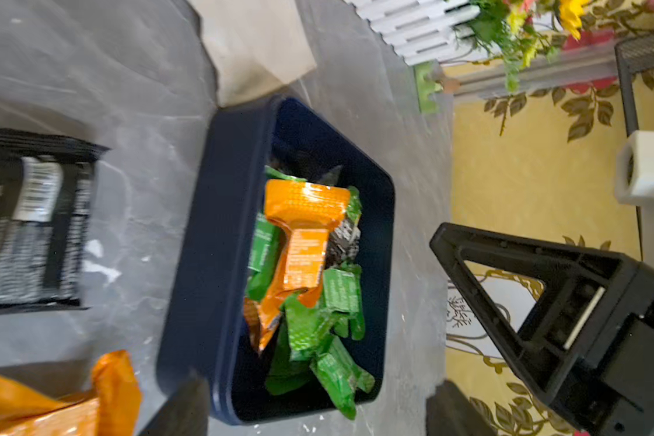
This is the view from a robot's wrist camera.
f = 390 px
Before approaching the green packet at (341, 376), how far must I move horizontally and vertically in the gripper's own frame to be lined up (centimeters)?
The in-plane displacement from the gripper axis to the green packet at (341, 376) amounts to 2.2 centimeters to the right and 15.7 centimeters down.
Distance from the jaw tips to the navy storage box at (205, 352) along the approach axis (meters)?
The navy storage box at (205, 352) is 0.086 meters ahead.
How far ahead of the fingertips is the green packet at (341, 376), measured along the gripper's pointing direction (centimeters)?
Close to 12.9 centimeters.
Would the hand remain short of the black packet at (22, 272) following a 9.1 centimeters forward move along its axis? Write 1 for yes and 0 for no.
0
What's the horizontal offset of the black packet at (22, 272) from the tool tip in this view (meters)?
I'd say 0.123 meters to the left.
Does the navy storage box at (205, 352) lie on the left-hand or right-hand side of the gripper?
My answer: left.
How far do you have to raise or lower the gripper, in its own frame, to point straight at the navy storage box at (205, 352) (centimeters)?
In the tool frame, the vertical correction needed to align with the navy storage box at (205, 352) is 8.4 centimeters down.
